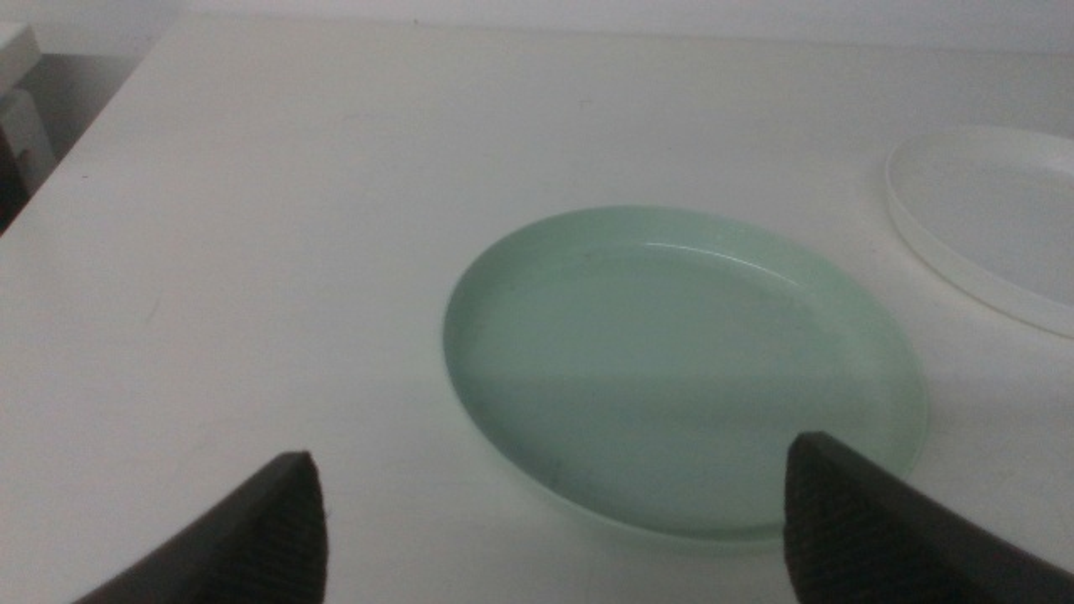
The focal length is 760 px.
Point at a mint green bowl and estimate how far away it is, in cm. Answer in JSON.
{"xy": [662, 341], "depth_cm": 31.6}
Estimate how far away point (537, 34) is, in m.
0.59
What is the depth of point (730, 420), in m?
0.28
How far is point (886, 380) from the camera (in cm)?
29.5
